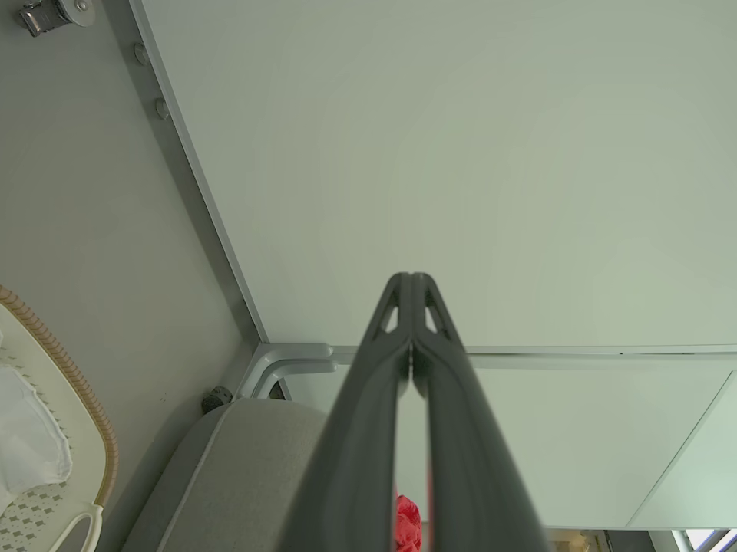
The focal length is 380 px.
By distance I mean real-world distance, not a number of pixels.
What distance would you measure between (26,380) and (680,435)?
4.395 feet

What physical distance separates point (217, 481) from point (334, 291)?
1.307 ft

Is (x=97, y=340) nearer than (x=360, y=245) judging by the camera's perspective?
Yes

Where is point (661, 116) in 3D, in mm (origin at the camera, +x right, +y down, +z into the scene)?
(438, -239, 511)

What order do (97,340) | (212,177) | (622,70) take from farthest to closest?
(212,177), (97,340), (622,70)

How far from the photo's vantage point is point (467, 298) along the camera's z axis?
79.3 centimetres

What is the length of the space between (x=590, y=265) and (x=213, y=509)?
780 millimetres

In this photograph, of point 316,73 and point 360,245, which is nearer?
point 316,73

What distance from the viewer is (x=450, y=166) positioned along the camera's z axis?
0.629 metres

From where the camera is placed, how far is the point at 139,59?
644 millimetres

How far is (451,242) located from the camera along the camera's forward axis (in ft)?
2.352

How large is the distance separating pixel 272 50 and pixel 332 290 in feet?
1.505

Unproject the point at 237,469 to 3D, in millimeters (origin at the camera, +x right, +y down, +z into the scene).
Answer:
(-218, 324, 650)

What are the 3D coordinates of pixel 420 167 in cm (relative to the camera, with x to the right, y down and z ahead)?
(9.0, -18.9, 63.8)

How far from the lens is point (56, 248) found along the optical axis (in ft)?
1.713

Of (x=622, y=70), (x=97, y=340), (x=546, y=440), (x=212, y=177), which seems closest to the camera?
(x=622, y=70)

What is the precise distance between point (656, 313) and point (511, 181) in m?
0.431

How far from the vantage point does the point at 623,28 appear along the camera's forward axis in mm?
467

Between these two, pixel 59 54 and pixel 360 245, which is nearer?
pixel 59 54

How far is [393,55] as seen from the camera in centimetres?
54.2

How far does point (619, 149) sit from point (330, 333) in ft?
2.250

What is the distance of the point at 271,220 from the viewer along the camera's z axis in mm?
740

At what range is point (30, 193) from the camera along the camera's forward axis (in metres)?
0.485
